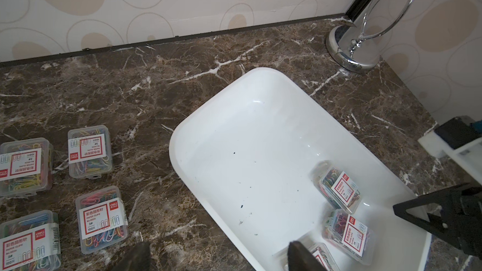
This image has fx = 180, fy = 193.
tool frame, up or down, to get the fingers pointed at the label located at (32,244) For pointing at the label located at (32,244), the required vertical shift in the gripper's frame is down.
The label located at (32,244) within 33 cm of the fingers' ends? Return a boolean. True
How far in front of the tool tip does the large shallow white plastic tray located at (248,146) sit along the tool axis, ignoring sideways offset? 0.239 m in the pointing direction.
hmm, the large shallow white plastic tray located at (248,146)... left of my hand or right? Right.
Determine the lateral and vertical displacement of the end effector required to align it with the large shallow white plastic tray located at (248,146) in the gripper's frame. Move 0.055 m to the right and 0.062 m down.
